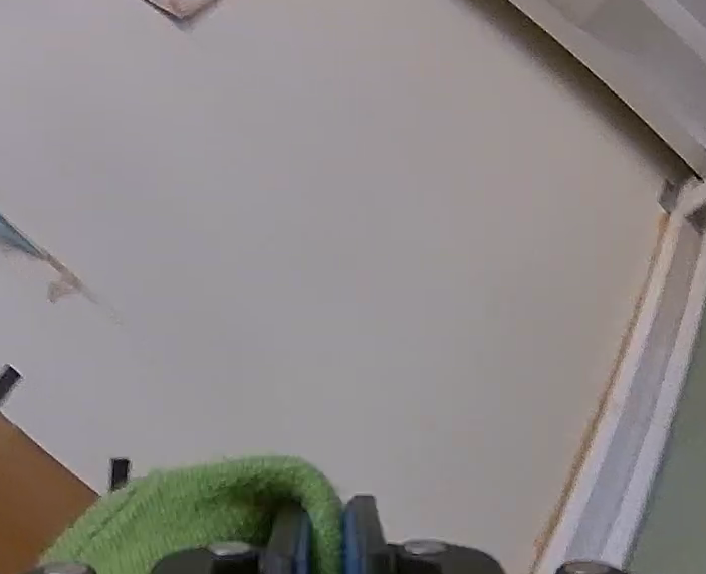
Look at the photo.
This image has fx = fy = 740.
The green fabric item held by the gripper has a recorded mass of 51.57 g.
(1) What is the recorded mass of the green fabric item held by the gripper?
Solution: The recorded mass of the green fabric item is 51.57 g.
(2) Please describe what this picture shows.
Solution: The picture shows a tilted view of a large, plain, pale surface with a pale-edged strip along the right side, dark gripper parts at the bottom edge, and a soft item held between them.
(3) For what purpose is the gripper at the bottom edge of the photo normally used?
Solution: It is normally used for grasping and holding objects.
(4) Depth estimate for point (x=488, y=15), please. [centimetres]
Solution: about 115.2 cm
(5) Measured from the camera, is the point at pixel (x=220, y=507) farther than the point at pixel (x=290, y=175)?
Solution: no
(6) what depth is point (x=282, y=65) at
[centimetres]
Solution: about 98.2 cm
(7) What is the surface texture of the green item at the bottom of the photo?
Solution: The green item has a soft, fuzzy, fabric-like texture.
